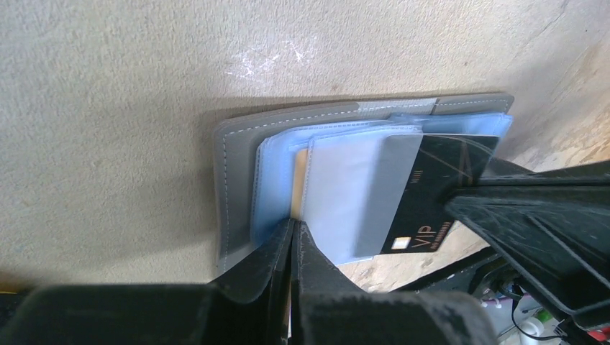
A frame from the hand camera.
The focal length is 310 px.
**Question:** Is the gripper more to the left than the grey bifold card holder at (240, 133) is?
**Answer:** No

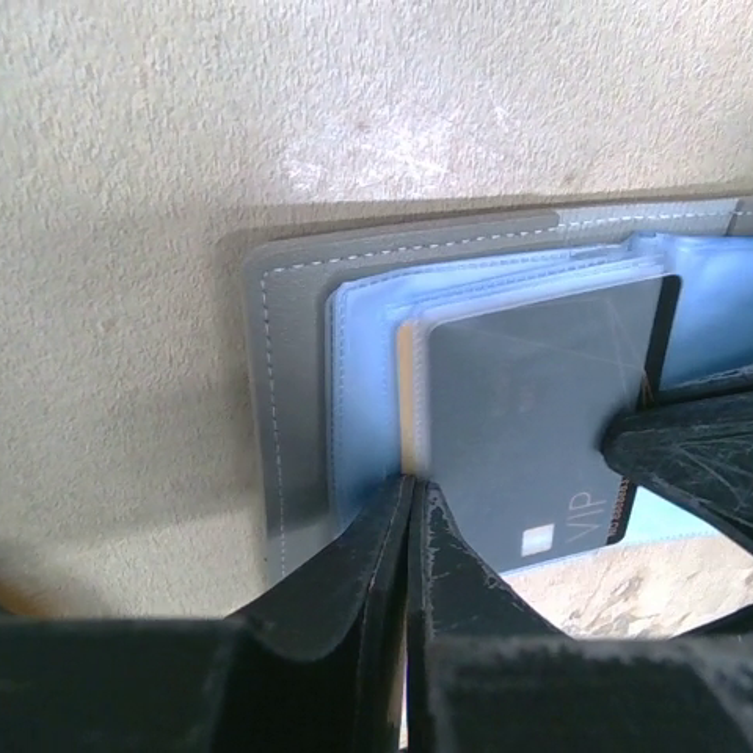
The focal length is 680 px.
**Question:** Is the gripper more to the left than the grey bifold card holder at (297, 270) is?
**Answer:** No

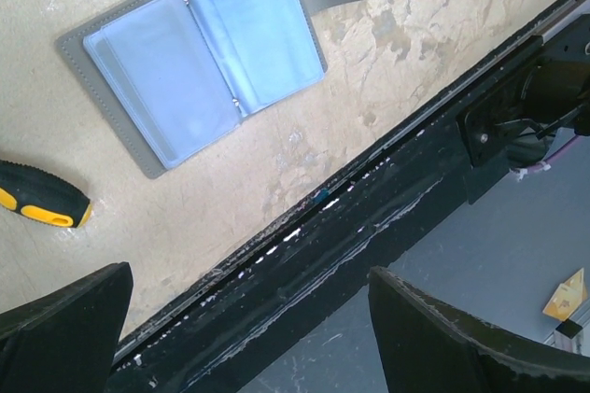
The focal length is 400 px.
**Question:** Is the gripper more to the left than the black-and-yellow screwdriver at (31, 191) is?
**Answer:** No

